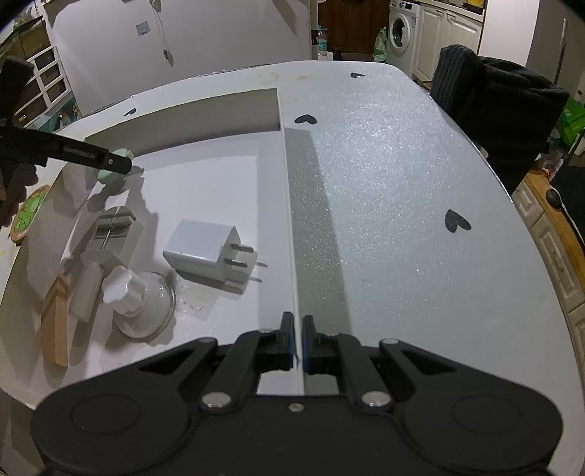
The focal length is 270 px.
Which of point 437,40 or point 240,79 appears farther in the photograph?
point 437,40

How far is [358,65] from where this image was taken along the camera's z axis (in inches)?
16.48

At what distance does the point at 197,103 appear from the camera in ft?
0.84

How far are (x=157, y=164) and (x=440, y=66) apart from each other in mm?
426

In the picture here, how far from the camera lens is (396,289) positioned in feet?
0.58

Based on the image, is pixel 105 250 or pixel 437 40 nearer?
pixel 105 250

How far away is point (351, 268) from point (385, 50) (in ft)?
10.14

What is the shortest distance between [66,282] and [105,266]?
0.07 metres

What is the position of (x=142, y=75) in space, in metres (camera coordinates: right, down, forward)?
(-0.670, -0.755, 0.831)

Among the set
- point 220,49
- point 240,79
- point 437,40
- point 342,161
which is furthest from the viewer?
point 437,40

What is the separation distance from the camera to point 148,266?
195 millimetres

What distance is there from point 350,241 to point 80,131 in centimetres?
57.8

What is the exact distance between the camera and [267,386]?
0.446 ft

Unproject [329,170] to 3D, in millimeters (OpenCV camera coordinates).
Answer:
(28, -78, 246)

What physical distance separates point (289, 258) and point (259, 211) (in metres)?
0.05

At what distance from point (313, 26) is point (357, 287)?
3.605 feet

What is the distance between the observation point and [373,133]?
0.28 metres

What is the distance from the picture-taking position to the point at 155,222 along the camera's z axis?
0.22m

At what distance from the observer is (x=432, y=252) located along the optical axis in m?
0.19

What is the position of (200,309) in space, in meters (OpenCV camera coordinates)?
(-0.067, 0.038, 0.174)

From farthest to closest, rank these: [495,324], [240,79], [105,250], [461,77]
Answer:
[240,79] > [461,77] > [105,250] > [495,324]

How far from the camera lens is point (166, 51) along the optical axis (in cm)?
77.0

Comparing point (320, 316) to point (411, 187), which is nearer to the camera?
point (320, 316)
